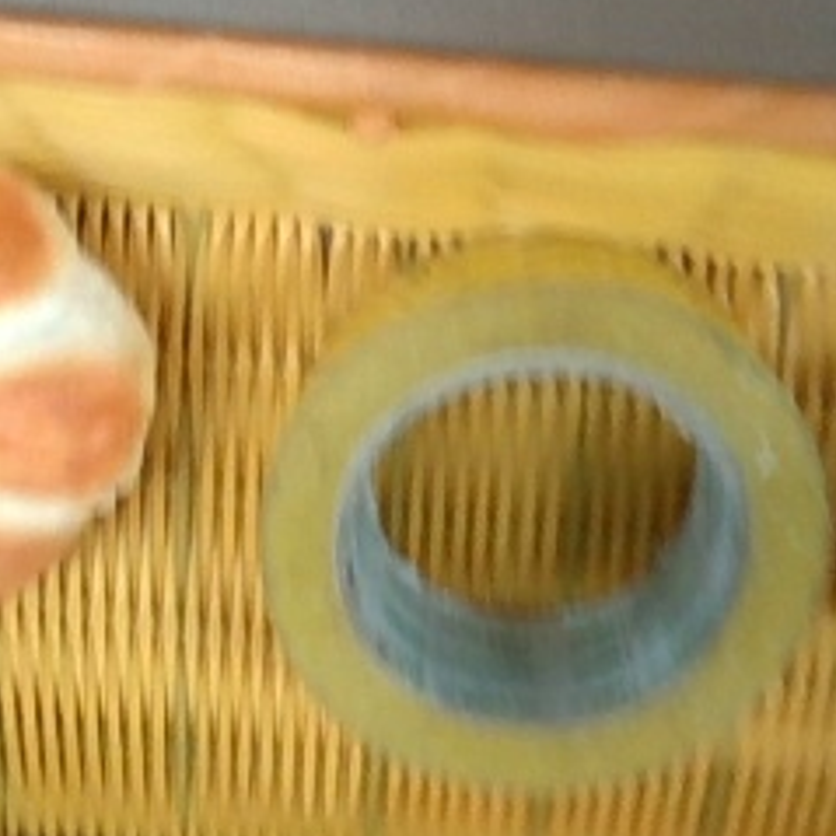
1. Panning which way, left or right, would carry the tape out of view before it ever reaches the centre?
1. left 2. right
1.
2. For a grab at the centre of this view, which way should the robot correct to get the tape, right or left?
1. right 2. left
1.
